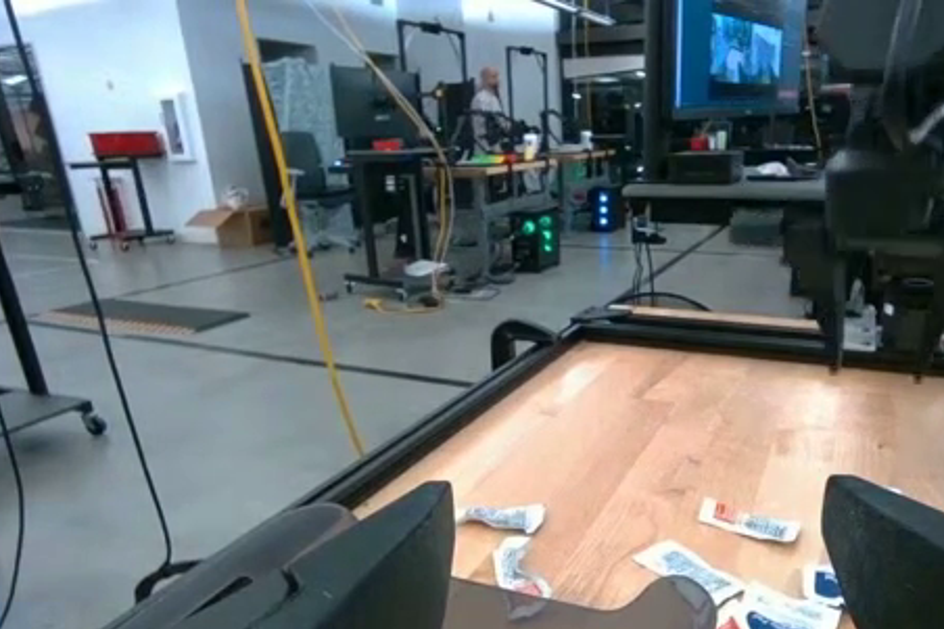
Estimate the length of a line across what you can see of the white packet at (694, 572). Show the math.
Real size ≈ 5.8 cm
Opposite edges: (649, 549), (736, 593)
Apparent size = sqrt((736 - 649)^2 + (593 - 549)^2) = 97 px
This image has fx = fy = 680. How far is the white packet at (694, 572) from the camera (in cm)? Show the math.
Depth = focal length * real size / apparent size = 680 * 5.8 / 97 = 40.7 cm
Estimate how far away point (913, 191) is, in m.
0.319
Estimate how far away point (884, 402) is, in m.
0.619
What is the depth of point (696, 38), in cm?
114.5
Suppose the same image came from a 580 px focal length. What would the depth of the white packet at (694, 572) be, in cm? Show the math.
Depth = focal length * real size / apparent size = 580 * 5.8 / 97 = 34.7 cm
